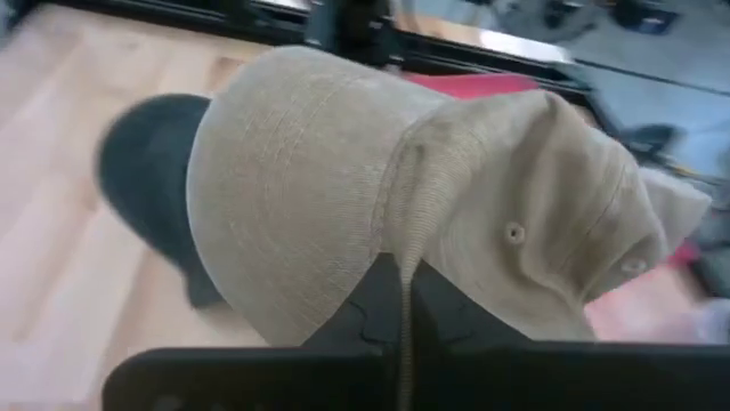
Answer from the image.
**Estimate the distance between the camera and the fabric at [434, 195].
Options: 10.6 centimeters | 19.9 centimeters**
10.6 centimeters

**Estimate the distance between the camera and the spot at [170, 328].
Options: 52.6 centimeters | 24.7 centimeters | 11.6 centimeters | 112.2 centimeters**
24.7 centimeters

**Estimate the distance between the camera and the spot at [291, 95].
Options: 23.6 centimeters | 72.3 centimeters | 13.4 centimeters | 41.3 centimeters**
13.4 centimeters

**Estimate the distance between the camera and the spot at [241, 264].
Options: 13.0 centimeters | 6.1 centimeters**
13.0 centimeters

